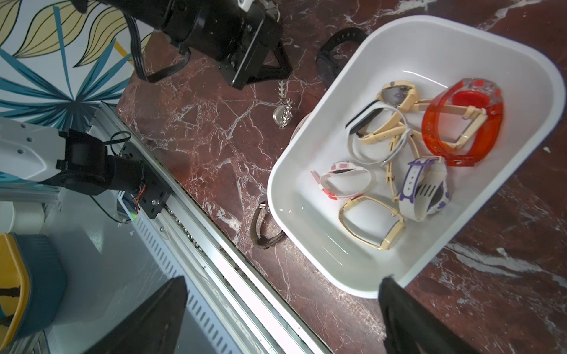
Question: what in-plane offset gets the end effector aligned with the white storage box located at (430, 52) in the wrist cam view
Answer: right 15.8 cm / up 10.2 cm

Question: Up or down from the gripper's aim in the wrist cam: how far to the black watch located at (334, 46)?
Answer: up 11.4 cm

Question: Check whether the metal rail located at (215, 245) sits less than 60 cm away from the jaw tips. Return a boolean.
Answer: true

Question: Side of the brown-strap watch located at (260, 226) with respect to the end effector: left or right?
Answer: left

Question: Estimate how far the black watch located at (334, 46) sits to the left or right of the gripper tips.
Answer: right 7.9 cm

